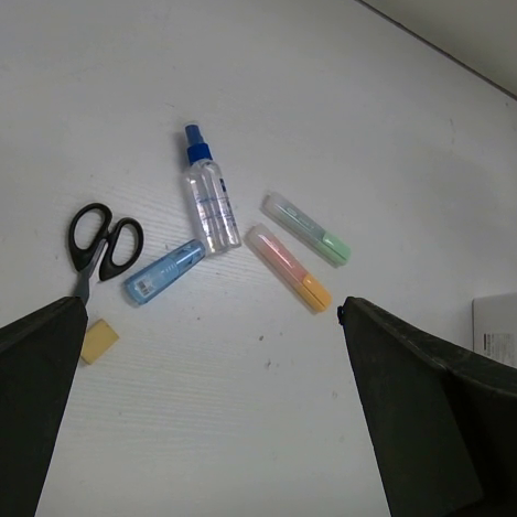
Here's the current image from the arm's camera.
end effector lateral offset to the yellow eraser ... Left by 0.100 m.
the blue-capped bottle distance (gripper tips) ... 0.268 m.
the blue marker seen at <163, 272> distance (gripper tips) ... 0.241 m.
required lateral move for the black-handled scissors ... Left.
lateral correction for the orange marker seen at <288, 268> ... Right.
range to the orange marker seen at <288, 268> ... 0.449 m.
